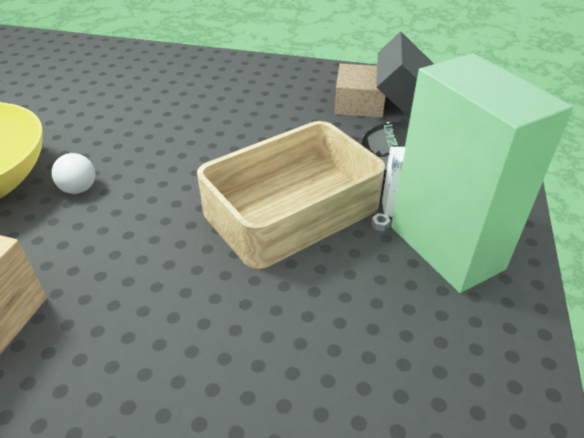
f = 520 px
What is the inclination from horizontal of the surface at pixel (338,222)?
90 deg
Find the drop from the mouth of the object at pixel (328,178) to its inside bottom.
1.9 in
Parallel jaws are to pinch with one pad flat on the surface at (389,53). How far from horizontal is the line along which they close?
40 deg
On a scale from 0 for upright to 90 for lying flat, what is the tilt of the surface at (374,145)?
37 deg
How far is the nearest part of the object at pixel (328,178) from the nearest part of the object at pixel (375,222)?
0.4 in
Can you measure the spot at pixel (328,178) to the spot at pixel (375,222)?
3.4 in
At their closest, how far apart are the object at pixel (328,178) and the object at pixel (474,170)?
1.0 in
